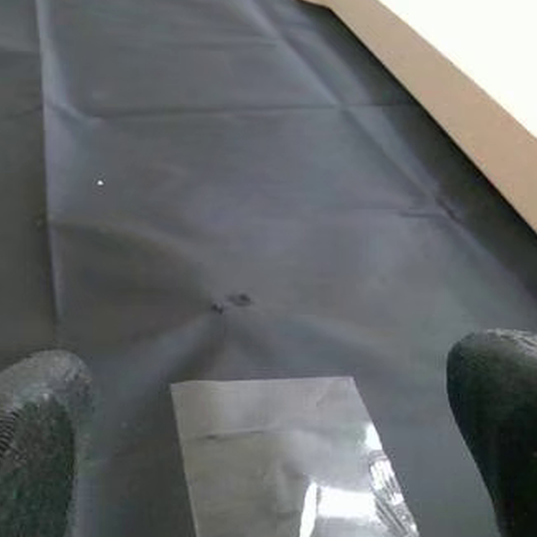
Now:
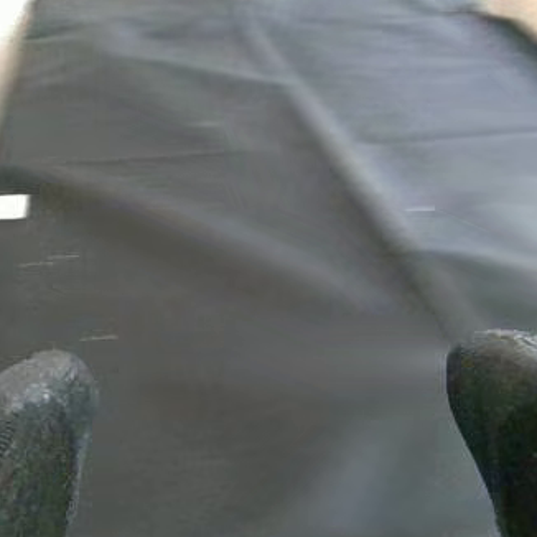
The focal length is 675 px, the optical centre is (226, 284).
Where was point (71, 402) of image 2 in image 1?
on the gripper
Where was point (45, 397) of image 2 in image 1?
on the gripper
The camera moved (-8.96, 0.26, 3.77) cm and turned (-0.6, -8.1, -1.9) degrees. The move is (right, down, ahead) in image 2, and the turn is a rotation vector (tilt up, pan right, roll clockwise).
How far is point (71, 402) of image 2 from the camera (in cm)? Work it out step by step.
Match in image 1: it moves with the camera, so can't triangulate
Depth by eye: about 9.0 cm
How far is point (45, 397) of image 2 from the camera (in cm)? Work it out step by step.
Match in image 1: it moves with the camera, so can't triangulate
Depth by eye: about 8.3 cm
